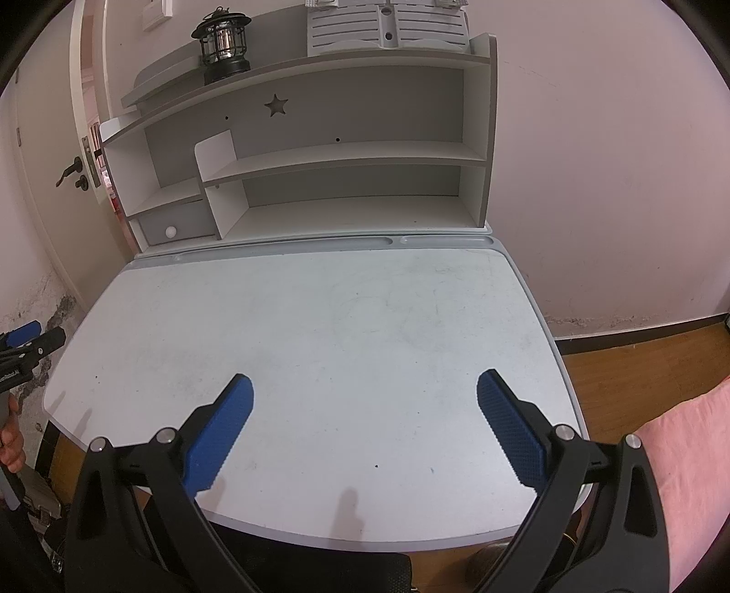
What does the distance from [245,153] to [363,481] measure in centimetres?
60.4

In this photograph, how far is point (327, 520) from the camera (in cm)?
15.9

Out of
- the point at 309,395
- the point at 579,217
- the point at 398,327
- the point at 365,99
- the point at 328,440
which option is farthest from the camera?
the point at 579,217

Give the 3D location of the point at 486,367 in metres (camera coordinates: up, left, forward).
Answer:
(-0.066, -0.116, 0.250)

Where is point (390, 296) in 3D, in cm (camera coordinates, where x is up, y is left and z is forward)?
(0.4, -2.9, 33.4)

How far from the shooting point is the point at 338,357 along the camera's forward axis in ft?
0.90

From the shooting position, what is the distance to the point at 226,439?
3.12 inches

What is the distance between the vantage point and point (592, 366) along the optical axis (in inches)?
34.86

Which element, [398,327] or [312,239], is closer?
[398,327]

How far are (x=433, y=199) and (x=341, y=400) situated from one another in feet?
1.49

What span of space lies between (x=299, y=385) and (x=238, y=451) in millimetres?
87

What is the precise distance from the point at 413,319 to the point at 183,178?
24.52 inches

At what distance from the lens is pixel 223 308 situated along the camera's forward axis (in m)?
0.34

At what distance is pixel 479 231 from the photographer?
0.43m

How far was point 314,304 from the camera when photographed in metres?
0.33

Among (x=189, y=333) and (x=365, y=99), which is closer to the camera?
(x=189, y=333)

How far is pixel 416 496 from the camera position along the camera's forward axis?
17.0 cm
